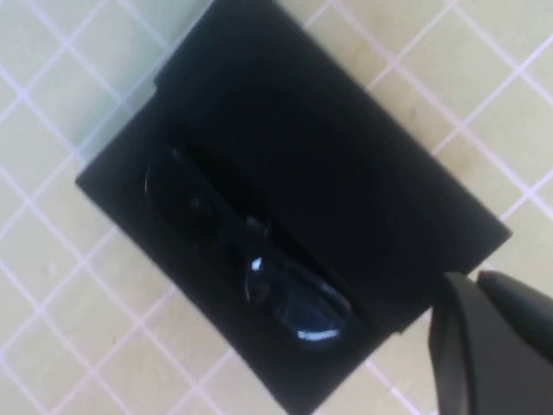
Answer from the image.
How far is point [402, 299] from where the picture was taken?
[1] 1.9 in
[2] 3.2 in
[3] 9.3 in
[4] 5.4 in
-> [3]
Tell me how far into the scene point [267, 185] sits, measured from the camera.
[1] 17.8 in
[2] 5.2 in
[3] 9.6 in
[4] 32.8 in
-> [3]
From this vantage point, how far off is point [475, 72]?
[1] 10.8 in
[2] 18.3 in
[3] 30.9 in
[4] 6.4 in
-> [1]
